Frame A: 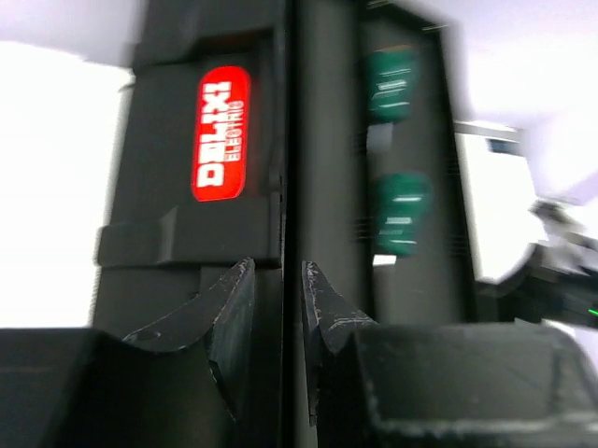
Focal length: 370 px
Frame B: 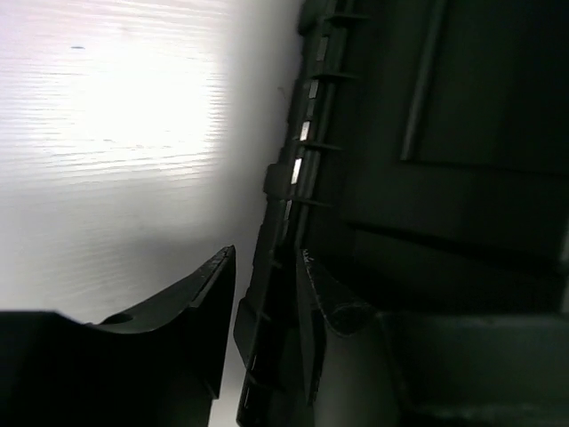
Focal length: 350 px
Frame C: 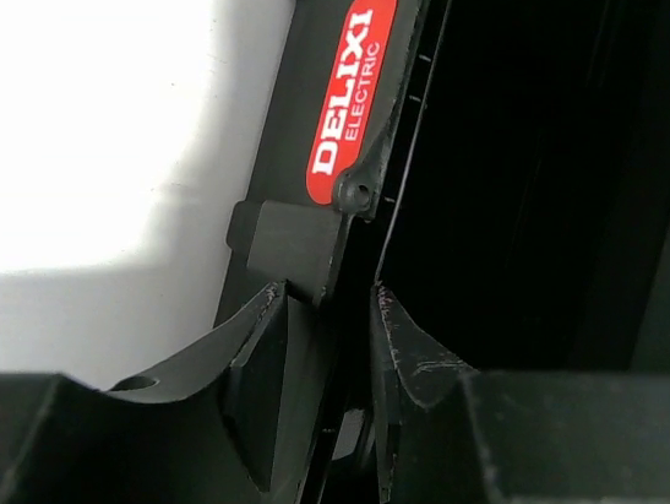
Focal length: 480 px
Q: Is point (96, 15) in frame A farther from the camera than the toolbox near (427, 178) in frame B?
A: yes
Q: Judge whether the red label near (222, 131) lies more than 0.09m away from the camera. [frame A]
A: yes
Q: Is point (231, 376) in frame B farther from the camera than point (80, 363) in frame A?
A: yes
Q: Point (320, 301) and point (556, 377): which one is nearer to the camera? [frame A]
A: point (556, 377)
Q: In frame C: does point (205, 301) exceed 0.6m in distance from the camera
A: no
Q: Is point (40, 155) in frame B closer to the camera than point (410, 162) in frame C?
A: no
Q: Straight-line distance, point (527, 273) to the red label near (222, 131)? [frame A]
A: 0.334m
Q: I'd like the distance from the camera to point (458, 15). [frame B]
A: 0.124m
